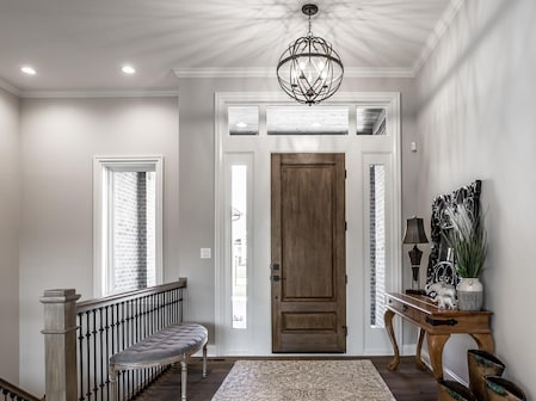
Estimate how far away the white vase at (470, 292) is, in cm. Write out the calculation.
Edges: (470, 277), (470, 311)
Real span ≈ 22.4 cm
Span in the image = 311 - 277 = 34 px
Focal length ≈ 370 px
Distance from the camera = focal length * real span / span in the image = 370 * 22.4 / 34 = 243.8 cm
